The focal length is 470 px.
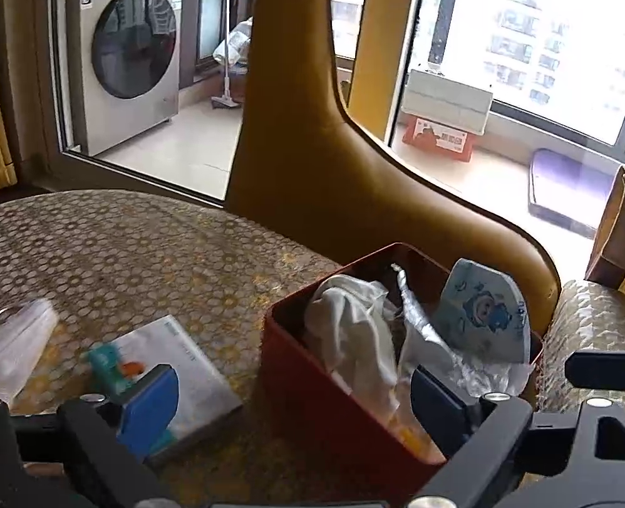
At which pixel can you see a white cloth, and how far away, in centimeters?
(351,325), 35.3 centimeters

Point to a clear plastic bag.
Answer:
[6,344]

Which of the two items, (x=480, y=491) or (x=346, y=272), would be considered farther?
(x=346, y=272)

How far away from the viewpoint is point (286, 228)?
2.735 ft

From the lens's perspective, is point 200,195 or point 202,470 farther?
point 200,195

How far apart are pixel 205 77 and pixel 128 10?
2.626 ft

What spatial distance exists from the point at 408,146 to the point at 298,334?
76.61 inches

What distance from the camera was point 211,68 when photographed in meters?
2.352

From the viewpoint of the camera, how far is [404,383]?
1.064 ft

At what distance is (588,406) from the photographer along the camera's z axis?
87mm

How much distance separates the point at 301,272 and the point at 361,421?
0.227 meters

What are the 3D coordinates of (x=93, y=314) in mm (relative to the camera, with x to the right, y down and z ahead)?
(-211, 58, 415)

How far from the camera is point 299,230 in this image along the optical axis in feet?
2.694

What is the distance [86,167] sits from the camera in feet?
4.579

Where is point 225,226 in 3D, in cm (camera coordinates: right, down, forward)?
(-10.4, -3.3, 55.9)

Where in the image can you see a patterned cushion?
[607, 344]

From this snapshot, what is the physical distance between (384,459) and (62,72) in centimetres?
160.5

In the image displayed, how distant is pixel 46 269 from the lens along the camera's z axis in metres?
0.453

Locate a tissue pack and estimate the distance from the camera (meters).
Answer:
(201, 391), 0.341 meters

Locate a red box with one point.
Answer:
[319, 394]

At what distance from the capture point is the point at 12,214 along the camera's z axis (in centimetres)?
52.0

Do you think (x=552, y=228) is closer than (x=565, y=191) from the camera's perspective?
Yes

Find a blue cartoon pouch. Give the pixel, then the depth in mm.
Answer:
(485, 312), 390 mm
